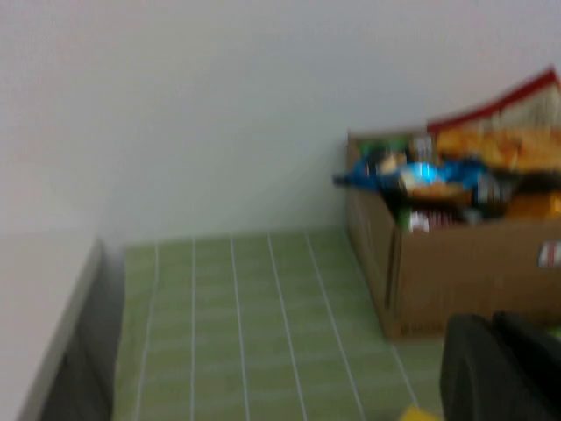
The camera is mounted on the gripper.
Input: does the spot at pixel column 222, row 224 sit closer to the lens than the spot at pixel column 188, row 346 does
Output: No
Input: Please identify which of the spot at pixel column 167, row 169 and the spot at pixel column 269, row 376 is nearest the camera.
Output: The spot at pixel column 269, row 376
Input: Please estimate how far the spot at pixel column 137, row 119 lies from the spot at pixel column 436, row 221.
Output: Roughly 35.9 cm
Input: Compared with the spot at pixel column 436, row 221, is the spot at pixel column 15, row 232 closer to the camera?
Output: No
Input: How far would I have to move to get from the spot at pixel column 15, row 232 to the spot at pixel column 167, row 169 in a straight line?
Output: Roughly 22.4 cm
